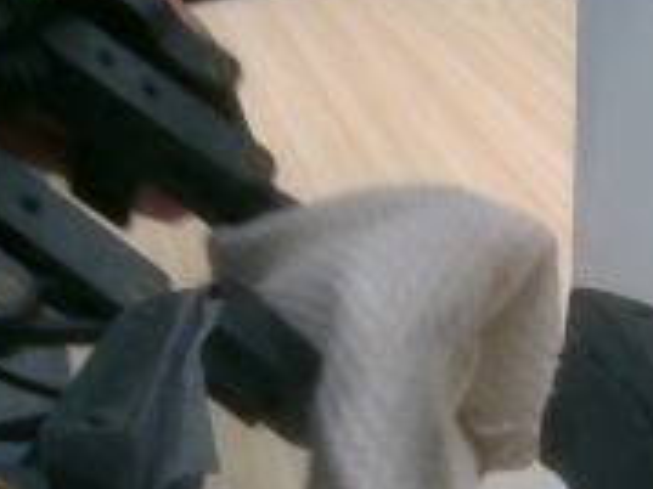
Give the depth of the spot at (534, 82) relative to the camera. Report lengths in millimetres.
378
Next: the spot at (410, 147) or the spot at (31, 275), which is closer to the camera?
spot at (31, 275)
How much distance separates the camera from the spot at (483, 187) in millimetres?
322
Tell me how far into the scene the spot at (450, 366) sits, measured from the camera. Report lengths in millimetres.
103
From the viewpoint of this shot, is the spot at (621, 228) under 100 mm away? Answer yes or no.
No.
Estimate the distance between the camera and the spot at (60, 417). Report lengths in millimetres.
69
